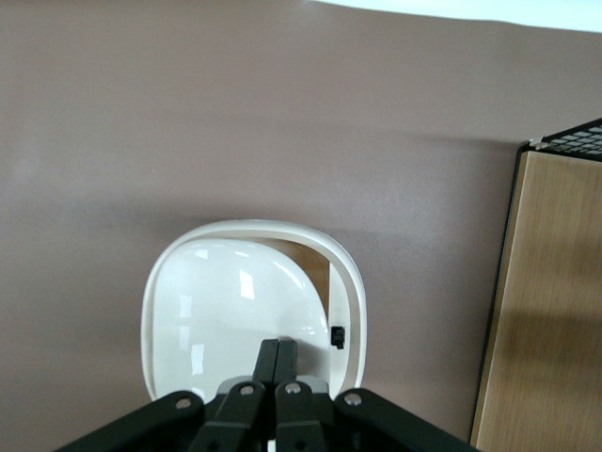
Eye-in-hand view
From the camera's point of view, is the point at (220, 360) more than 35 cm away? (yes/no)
no
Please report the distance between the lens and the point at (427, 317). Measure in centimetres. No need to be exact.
Roughly 34 cm from the viewpoint.
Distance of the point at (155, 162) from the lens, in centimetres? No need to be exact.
It's roughly 34 cm from the lens.
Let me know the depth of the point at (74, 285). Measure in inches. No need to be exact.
14 in from the camera.
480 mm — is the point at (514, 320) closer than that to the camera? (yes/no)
yes
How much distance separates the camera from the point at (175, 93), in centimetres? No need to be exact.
About 34 cm from the camera.
